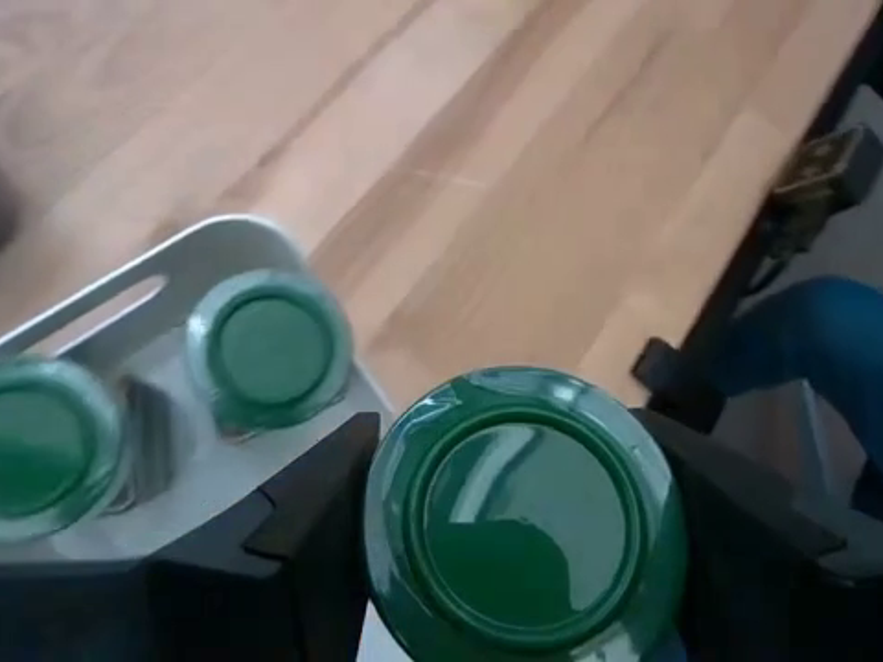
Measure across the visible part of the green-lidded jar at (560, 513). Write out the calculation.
Actual size ≈ 4.2 cm
Edge pixels: (365, 513), (681, 513)
Size in the image = 681 - 365 = 316 px
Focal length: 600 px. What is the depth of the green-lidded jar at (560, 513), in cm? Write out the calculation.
Distance from the camera = focal length * actual size / size in the image = 600 * 4.2 / 316 = 8.0 cm
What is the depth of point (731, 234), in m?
0.37
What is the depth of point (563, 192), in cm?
33.2
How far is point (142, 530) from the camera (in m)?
0.25
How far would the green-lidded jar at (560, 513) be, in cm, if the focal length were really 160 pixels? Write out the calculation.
Distance from the camera = focal length * actual size / size in the image = 160 * 4.2 / 316 = 2.1 cm
